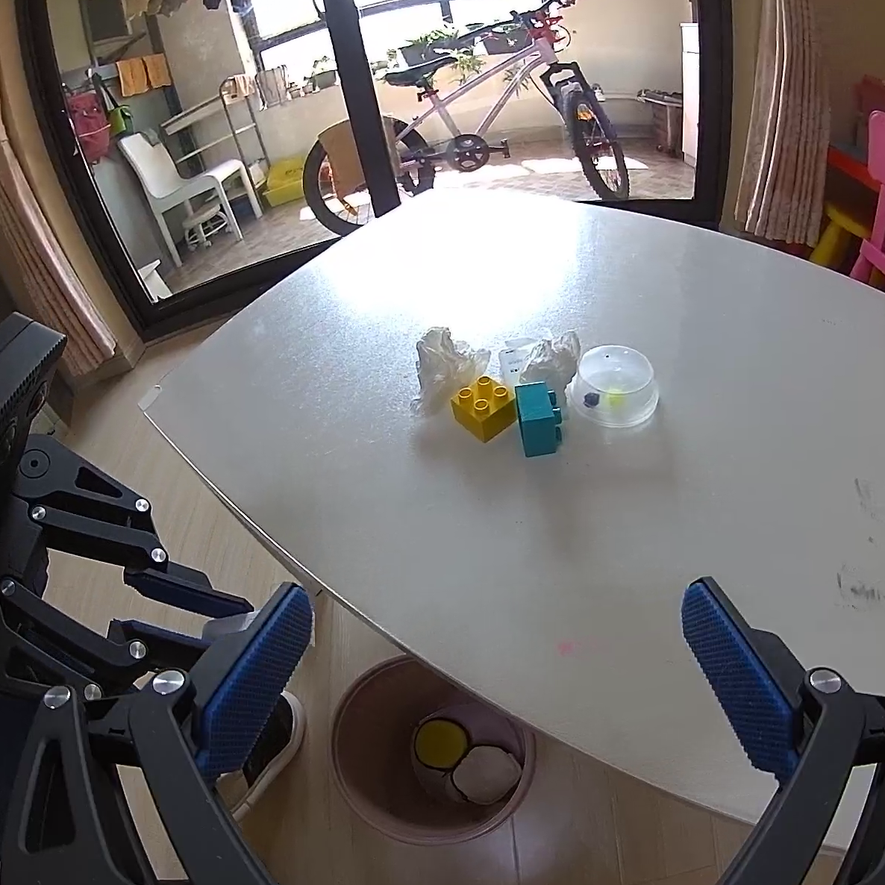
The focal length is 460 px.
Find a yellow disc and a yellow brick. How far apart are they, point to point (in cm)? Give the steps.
Yellow disc: at (442, 741), depth: about 53.0 cm
Yellow brick: at (483, 408), depth: about 27.7 cm
Offset across the image: about 41.4 cm
Depth offset = 53.0 - 27.7 = 25.3 cm
Distance = sqrt(offset across the image^2 + depth offset^2) = sqrt(41.4^2 + 25.3^2) = 48.5 cm
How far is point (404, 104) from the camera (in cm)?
123.8
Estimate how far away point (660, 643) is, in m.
0.197
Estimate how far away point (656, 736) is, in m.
0.169
